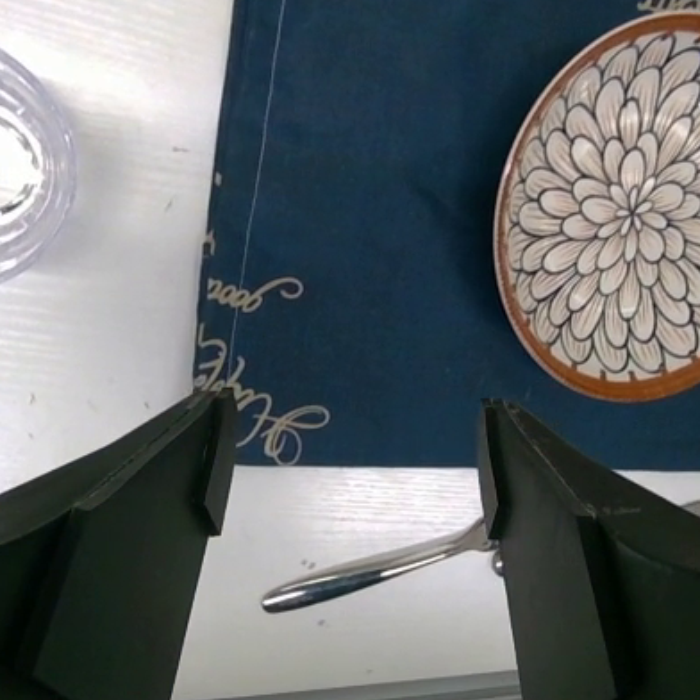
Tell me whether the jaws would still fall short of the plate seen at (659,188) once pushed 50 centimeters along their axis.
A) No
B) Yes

A)

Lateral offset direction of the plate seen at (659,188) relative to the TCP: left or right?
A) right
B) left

A)

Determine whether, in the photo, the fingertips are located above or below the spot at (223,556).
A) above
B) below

A)

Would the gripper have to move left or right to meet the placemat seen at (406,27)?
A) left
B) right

B)

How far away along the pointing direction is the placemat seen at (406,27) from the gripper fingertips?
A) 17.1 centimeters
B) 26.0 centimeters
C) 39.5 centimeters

B)

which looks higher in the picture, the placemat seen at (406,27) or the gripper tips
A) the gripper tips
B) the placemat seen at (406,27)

B)

